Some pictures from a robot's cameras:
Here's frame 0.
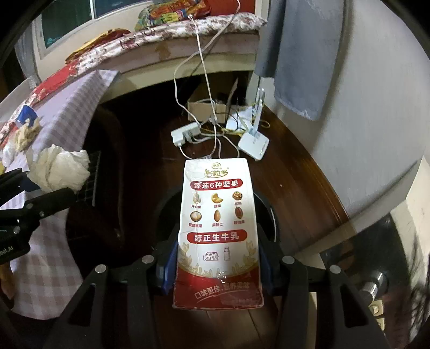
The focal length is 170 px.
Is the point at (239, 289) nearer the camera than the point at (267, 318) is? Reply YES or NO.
YES
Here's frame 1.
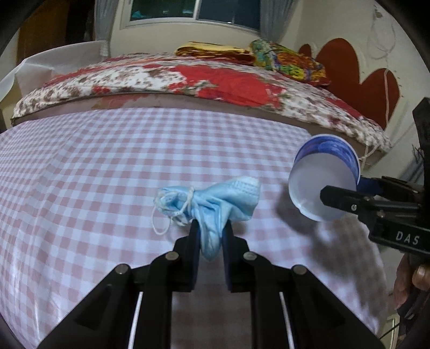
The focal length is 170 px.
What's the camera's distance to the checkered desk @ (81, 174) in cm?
19.9 centimeters
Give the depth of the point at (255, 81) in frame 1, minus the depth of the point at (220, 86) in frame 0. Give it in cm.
-44.9 centimeters
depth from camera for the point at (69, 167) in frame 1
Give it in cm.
20.2 centimeters
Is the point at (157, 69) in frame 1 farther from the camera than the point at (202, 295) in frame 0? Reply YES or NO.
YES
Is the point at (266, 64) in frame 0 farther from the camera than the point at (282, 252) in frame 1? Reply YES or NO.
YES
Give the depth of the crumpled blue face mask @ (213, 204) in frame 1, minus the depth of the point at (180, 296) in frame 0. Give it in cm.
3.3 centimeters
